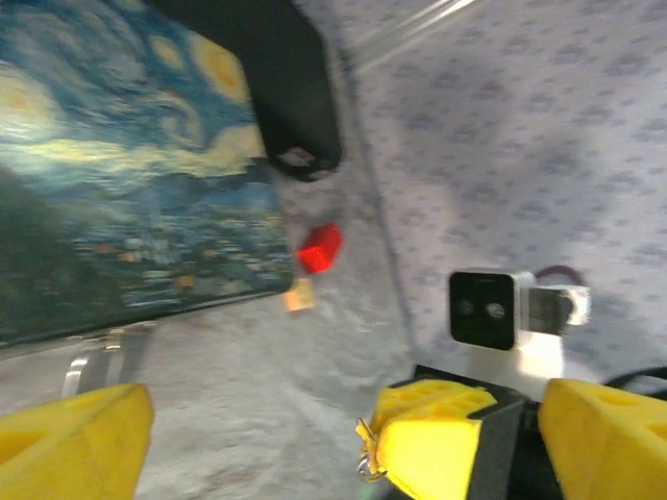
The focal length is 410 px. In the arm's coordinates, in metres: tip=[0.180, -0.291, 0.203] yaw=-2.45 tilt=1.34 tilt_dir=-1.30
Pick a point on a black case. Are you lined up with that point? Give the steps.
Black case: pixel (276, 44)
Where the gripper would land if lowered vertically: (75, 449)
Gap right in the image ≈ 0.057 m
Gap up in the image ≈ 0.381 m
Image right, in the arm's axes = (cos(yaw), sin(yaw)) = (cos(-2.45), sin(-2.45)) = (-0.770, -0.638)
Image up, in the arm's axes = (-sin(yaw), cos(yaw)) = (0.638, -0.770)
Move = gap right × image right + gap up × image up = 0.057 × (-0.770, -0.638) + 0.381 × (0.638, -0.770) = (0.199, -0.330) m
Goal = tip + move = (0.180, -0.291) + (0.199, -0.330) = (0.379, -0.621) m
Distance to move = √(0.199² + (-0.330)²) = 0.385 m
Lined up (within 0.02 m)? 0.385 ≥ 0.02, so no
